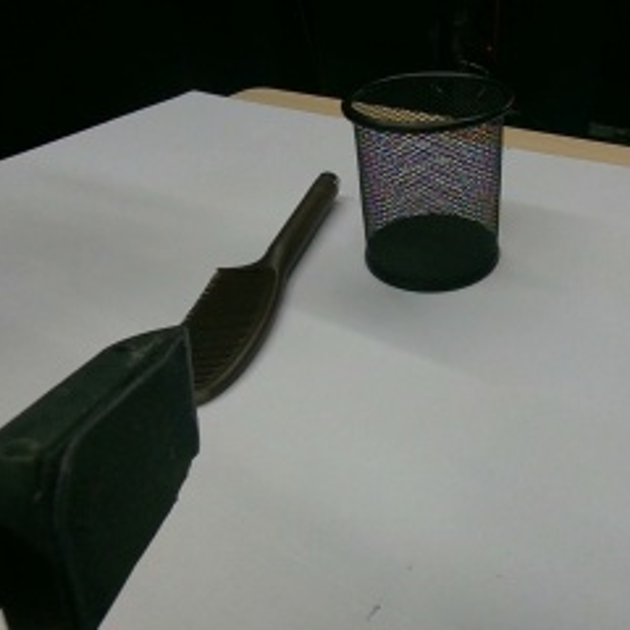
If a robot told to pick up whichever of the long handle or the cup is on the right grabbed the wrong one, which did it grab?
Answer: The long handle.
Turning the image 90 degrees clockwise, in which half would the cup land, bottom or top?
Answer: Bottom.
